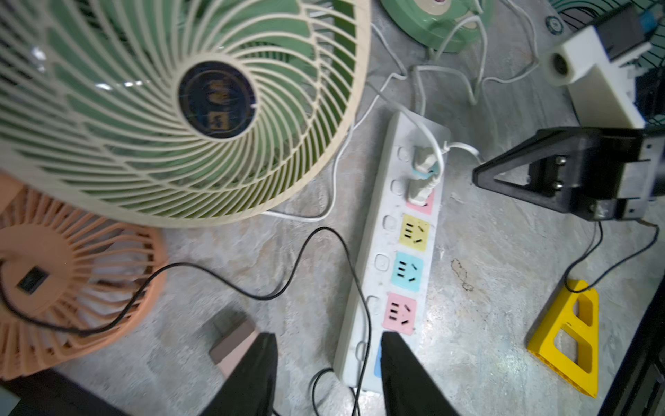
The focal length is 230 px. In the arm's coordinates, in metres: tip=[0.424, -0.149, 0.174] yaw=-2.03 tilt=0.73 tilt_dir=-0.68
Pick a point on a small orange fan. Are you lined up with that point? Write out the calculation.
Small orange fan: at (77, 259)
Where the gripper would land if lowered vertically: (300, 298)
Gap right in the image ≈ -0.165 m
Gap up in the image ≈ 0.034 m
Image right, in the arm's axes = (cos(yaw), sin(yaw)) = (cos(-2.03), sin(-2.03)) = (-0.443, -0.896)
Image up, in the arm's axes = (-sin(yaw), cos(yaw)) = (0.896, -0.443)
Move = gap right × image right + gap up × image up = -0.165 × (-0.443, -0.896) + 0.034 × (0.896, -0.443) = (0.104, 0.133) m
Target = tip + move = (0.424, -0.149) + (0.104, 0.133) = (0.528, -0.016) m
Distance to move = √(0.104² + 0.133²) = 0.169 m
Lined up (within 0.02 m)? 0.169 ≥ 0.02, so no
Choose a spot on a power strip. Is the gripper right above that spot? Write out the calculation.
Power strip: at (393, 263)
Where the gripper would land if lowered vertically: (300, 298)
Gap right in the image ≈ 0.097 m
Gap up in the image ≈ 0.034 m
Image right, in the arm's axes = (cos(yaw), sin(yaw)) = (cos(-2.03), sin(-2.03)) = (-0.443, -0.896)
Image up, in the arm's axes = (-sin(yaw), cos(yaw)) = (0.896, -0.443)
Move = gap right × image right + gap up × image up = 0.097 × (-0.443, -0.896) + 0.034 × (0.896, -0.443) = (-0.013, -0.102) m
Target = tip + move = (0.424, -0.149) + (-0.013, -0.102) = (0.411, -0.251) m
Distance to move = √((-0.013)² + (-0.102)²) = 0.103 m
Lined up (within 0.02 m)? 0.103 ≥ 0.02, so no
